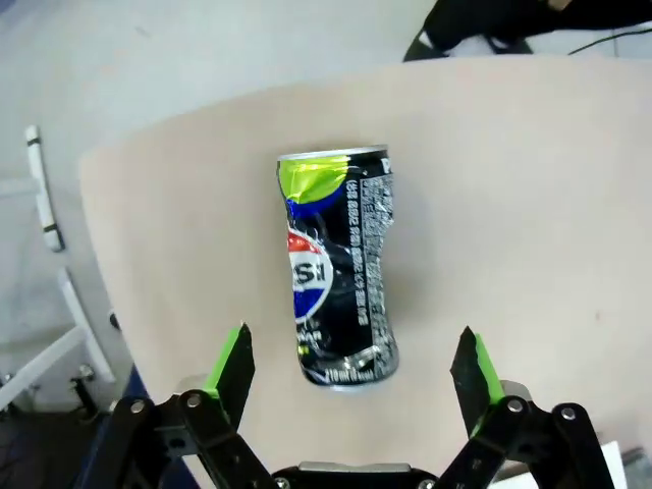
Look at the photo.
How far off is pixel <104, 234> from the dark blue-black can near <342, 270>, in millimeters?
Roughly 163 millimeters.
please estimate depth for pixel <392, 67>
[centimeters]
I'd estimate 18 centimeters.
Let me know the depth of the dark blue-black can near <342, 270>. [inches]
Depth: 6 inches.
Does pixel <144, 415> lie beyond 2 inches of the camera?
Yes
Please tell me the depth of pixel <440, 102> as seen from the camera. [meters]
Maybe 0.18 meters.
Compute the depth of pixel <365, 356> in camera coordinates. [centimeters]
It's about 16 centimeters away.
